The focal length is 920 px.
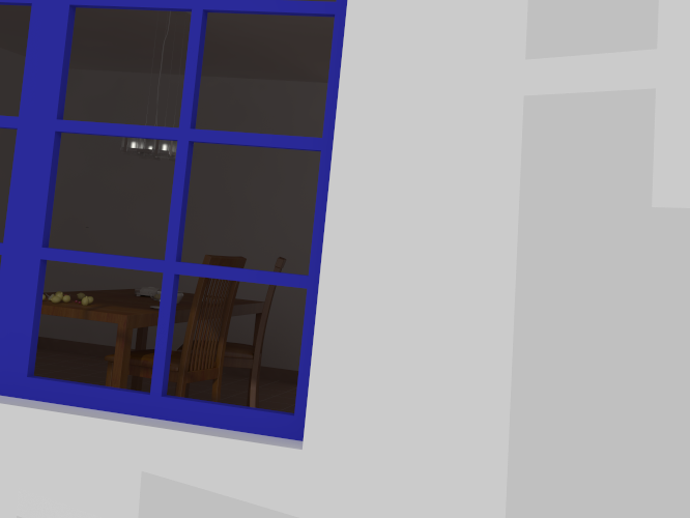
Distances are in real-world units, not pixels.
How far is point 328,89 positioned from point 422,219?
1.37ft

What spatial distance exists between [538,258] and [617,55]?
476 mm

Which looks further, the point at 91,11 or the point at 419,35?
the point at 91,11

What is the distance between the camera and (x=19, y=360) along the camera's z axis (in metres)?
2.47

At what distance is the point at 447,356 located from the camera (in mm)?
2052

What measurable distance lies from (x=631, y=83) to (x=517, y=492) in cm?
92

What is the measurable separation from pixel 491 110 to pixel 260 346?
3688mm

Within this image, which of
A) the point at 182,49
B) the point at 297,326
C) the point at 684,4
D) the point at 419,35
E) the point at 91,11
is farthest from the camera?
the point at 297,326

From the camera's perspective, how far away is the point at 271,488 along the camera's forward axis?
7.12 feet

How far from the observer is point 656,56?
6.31 feet

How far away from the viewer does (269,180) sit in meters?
7.77

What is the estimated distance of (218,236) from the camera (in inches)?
311

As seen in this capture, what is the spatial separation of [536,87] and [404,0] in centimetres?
37

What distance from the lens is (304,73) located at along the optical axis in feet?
23.9

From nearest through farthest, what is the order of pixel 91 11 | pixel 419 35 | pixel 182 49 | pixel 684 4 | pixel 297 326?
pixel 684 4 → pixel 419 35 → pixel 91 11 → pixel 182 49 → pixel 297 326

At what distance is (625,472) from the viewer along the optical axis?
6.36 ft

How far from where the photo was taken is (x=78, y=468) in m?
2.32

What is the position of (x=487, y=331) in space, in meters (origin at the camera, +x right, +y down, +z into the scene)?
(0.32, 0.16, 2.03)

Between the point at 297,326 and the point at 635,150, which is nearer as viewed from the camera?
the point at 635,150

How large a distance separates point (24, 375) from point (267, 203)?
5364mm

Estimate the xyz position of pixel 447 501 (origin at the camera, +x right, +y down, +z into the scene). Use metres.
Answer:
(0.23, 0.53, 2.05)

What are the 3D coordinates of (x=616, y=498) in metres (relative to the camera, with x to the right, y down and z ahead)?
(0.58, 0.51, 1.94)

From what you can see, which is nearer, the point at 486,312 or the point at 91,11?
the point at 486,312
